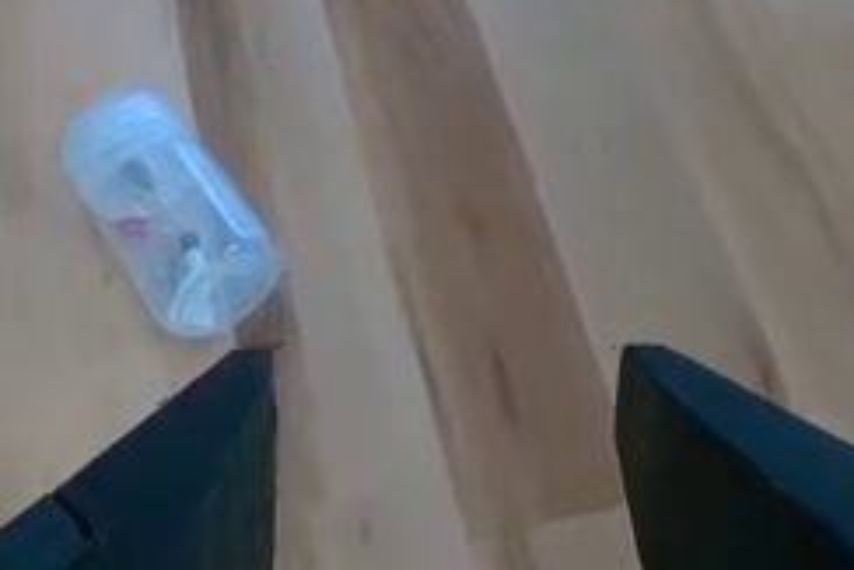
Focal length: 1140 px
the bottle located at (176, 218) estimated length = 0.066m.
